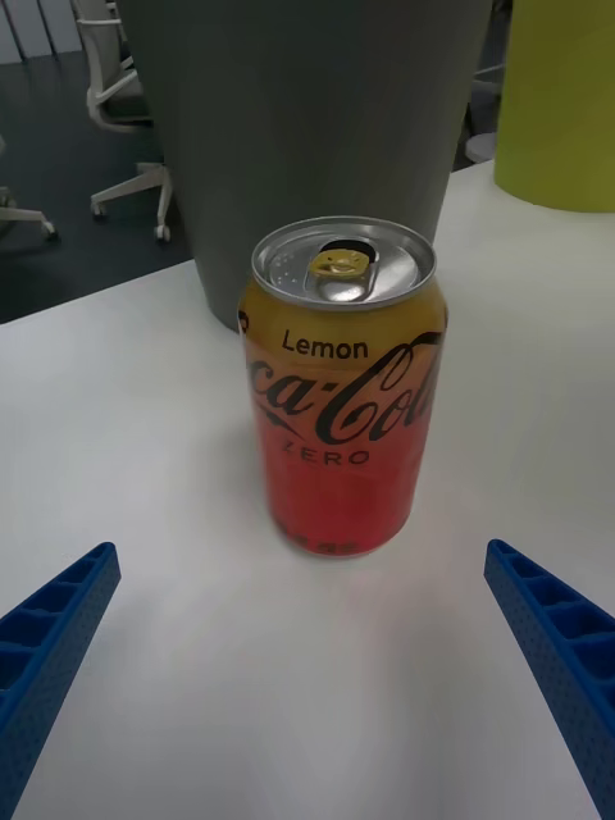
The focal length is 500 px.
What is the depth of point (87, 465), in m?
0.253
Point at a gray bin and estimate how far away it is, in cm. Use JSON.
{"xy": [309, 115], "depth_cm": 21.6}
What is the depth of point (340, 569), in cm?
20.4
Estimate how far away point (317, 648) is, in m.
0.182
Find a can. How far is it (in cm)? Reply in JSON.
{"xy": [344, 399], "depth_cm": 14.1}
